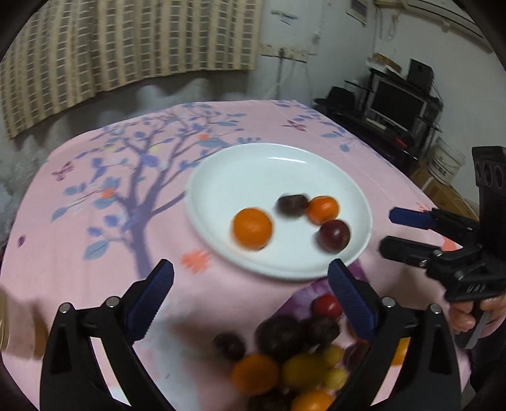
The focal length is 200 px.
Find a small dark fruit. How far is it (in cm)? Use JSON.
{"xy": [292, 206], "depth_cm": 23.6}
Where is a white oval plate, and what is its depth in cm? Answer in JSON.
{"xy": [239, 177], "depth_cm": 30.3}
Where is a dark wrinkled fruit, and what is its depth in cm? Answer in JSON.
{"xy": [280, 336], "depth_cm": 13.8}
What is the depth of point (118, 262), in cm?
18.5
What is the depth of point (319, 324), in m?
0.141
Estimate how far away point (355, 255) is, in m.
0.184
